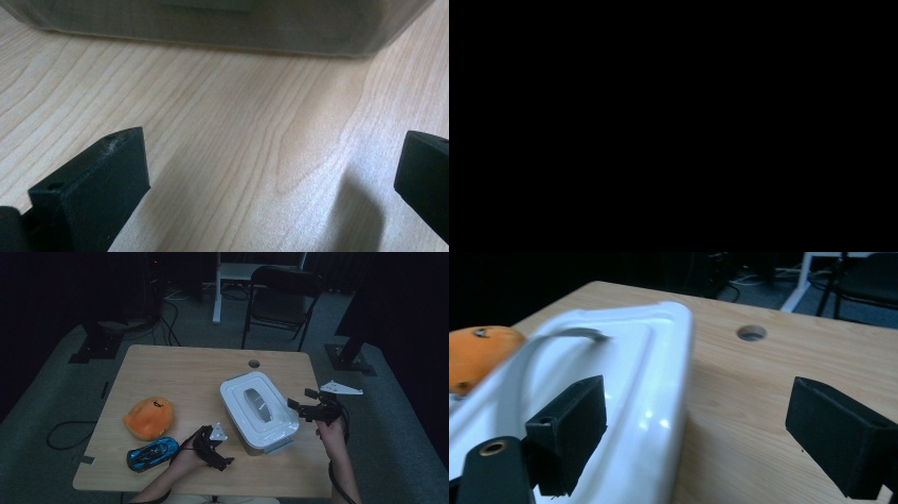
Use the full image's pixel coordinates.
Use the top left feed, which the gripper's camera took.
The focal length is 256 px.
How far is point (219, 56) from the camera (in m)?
0.130
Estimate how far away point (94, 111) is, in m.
0.113
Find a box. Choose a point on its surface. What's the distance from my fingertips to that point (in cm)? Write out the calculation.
Where the fingertips would meet: at (270, 144), depth ≈ 11.2 cm
Box: at (234, 16), depth ≈ 11.6 cm
Ahead = object depth − fingertip depth = 11.6 − 11.2 = 0.4 cm
Right of the fingertips ≈ -1.6 cm
Down from the fingertips ≈ -5.8 cm
Total distance = √(ahead² + right² + down²) = √(0.4² + (-1.6)² + (-5.8)²) = 6.0 cm
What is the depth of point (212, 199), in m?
0.101
